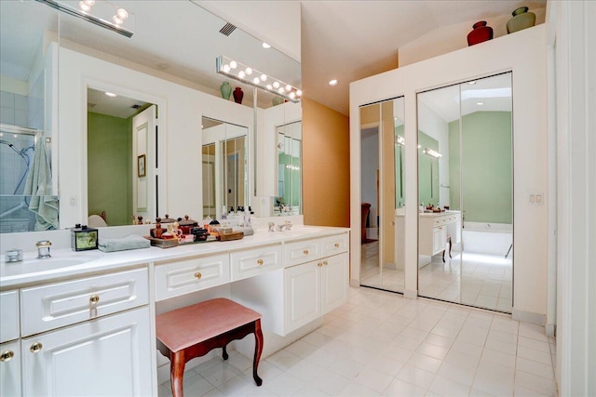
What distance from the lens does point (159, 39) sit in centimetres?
180

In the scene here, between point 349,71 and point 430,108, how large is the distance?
60.1 inches

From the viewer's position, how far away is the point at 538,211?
8.23 feet

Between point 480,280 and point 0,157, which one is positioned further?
point 480,280

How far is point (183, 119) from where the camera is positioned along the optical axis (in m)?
1.92

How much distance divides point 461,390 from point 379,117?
2861mm

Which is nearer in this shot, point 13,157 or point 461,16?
point 13,157

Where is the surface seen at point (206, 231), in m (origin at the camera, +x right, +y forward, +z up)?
(-0.58, 1.72, -0.20)

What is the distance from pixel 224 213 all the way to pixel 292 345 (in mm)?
1201

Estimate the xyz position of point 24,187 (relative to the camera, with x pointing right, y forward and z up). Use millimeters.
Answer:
(-1337, 1342, 55)

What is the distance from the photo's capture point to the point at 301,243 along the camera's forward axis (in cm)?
201

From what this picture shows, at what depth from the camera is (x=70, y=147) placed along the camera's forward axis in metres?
1.45

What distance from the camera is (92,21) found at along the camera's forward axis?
5.06 feet

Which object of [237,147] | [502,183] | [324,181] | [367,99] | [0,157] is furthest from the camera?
[324,181]

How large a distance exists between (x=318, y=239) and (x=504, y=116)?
2.28 m

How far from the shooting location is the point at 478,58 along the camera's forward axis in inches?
110

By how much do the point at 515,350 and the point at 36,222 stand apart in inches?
127

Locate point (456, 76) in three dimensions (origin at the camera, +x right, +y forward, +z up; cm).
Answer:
(169, 292, 130)

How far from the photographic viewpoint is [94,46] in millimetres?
1542

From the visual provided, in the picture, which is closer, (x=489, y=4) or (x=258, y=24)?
(x=258, y=24)

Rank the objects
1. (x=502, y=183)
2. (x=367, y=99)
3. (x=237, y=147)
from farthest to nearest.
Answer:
(x=367, y=99), (x=502, y=183), (x=237, y=147)

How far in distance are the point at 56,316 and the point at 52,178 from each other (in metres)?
0.80

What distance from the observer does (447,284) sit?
313cm
